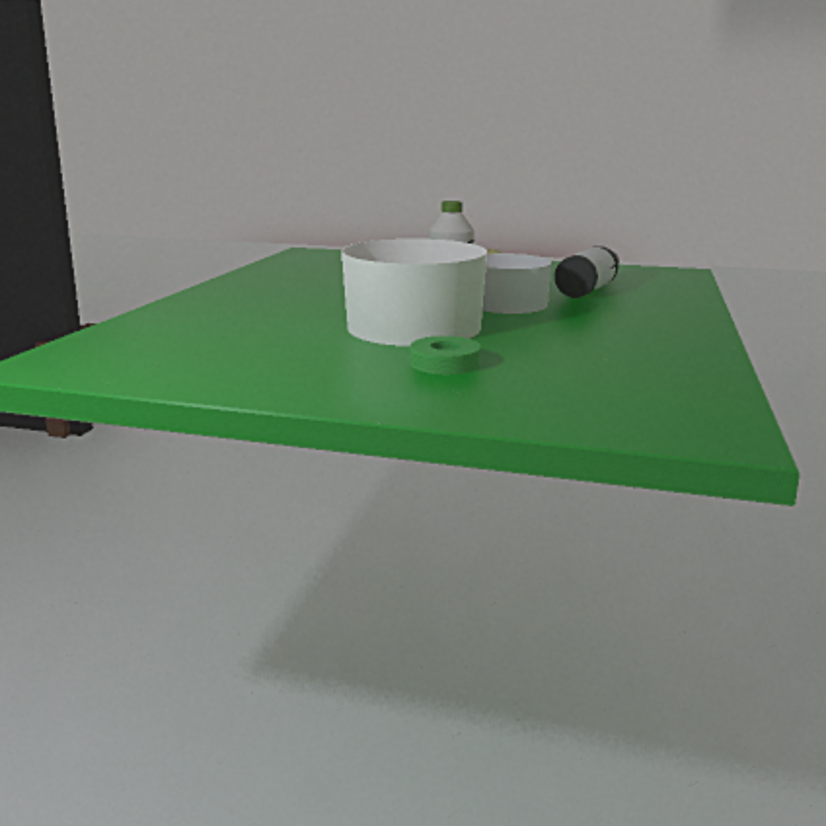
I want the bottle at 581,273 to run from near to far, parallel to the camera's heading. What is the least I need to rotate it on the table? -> 32 degrees
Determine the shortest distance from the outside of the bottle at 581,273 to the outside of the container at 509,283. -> 1.2 inches
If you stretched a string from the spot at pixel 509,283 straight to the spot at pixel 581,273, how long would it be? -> 5.3 inches
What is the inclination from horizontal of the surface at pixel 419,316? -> 87 degrees
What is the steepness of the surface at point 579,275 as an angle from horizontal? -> 89 degrees
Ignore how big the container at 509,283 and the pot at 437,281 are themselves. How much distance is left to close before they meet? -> 1.4 inches
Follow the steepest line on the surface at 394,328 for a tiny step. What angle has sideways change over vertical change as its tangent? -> 3 degrees
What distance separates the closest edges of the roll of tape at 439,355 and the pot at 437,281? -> 1.1 inches
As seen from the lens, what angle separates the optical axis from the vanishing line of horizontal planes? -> 22 degrees
